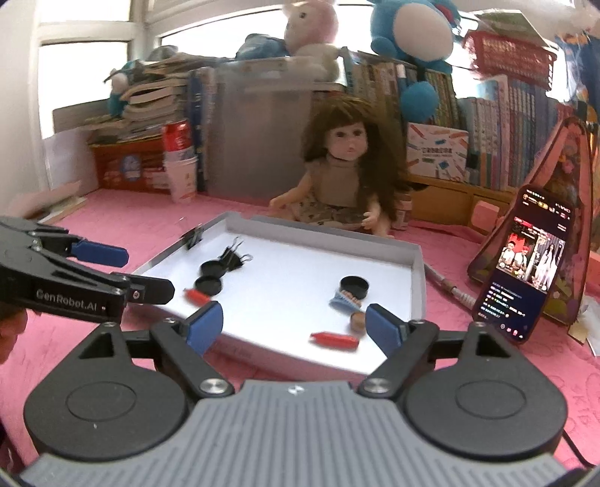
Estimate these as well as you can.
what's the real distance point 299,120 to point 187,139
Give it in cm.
Looks like 23.1 centimetres.

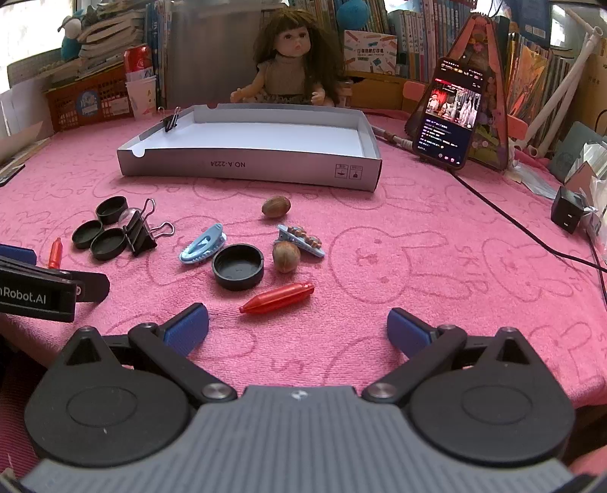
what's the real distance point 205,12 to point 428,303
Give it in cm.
Looks like 70.5 centimetres.

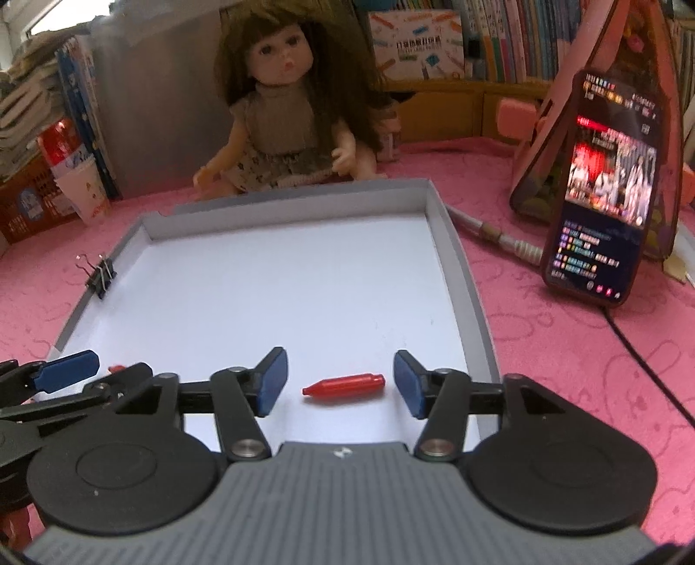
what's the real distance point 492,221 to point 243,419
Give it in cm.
Looks like 27.0 centimetres.

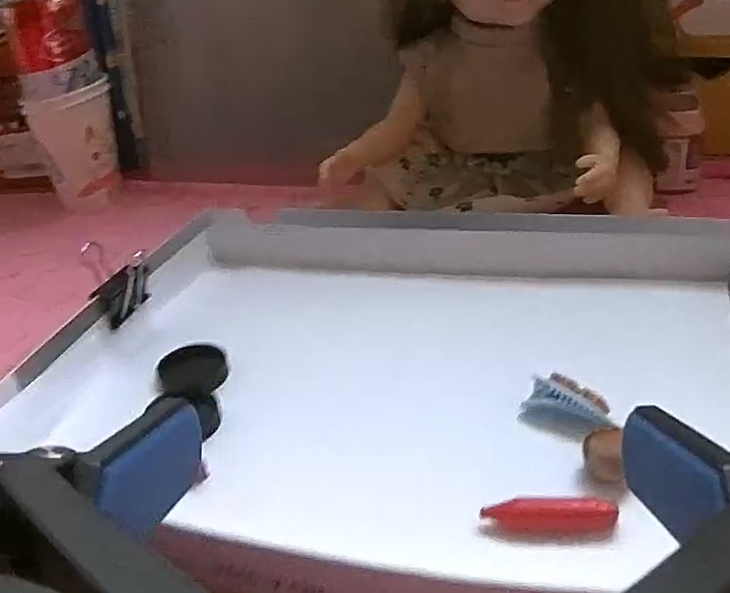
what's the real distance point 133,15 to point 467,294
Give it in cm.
Looks like 38.5 centimetres.

